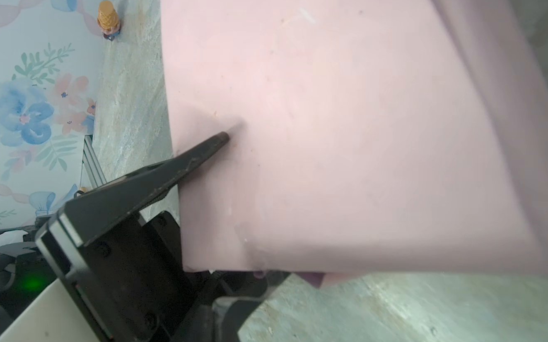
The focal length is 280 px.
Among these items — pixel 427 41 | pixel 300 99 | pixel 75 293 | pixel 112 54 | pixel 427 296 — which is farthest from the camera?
pixel 112 54

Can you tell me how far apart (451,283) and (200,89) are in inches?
5.69

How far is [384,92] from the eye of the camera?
79 millimetres

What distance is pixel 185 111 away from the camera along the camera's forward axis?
0.15 m

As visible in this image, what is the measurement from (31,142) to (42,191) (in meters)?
0.14

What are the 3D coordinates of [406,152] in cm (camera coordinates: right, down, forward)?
(3.1, -0.4, 7.5)

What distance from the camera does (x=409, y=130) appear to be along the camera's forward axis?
0.246ft

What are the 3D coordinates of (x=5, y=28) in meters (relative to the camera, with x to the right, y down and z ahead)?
(-0.510, -0.256, 0.432)

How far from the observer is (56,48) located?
50.3 cm

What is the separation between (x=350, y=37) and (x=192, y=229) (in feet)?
0.35

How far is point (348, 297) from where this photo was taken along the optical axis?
0.18m

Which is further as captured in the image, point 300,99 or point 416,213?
point 300,99

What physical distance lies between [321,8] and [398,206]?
6.0cm

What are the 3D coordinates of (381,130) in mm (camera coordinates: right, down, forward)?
(27, -10, 80)

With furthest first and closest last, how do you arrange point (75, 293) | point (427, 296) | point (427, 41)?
point (427, 296), point (75, 293), point (427, 41)

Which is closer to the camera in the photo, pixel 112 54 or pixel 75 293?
pixel 75 293

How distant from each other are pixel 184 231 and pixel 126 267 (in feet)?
0.11

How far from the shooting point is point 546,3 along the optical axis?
0.404 ft

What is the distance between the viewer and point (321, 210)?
0.09 metres

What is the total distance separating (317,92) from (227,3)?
6.7 centimetres

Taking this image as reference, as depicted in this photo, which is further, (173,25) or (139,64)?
(139,64)

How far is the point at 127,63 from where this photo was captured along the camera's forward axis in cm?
41.2

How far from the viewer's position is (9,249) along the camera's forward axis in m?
0.18
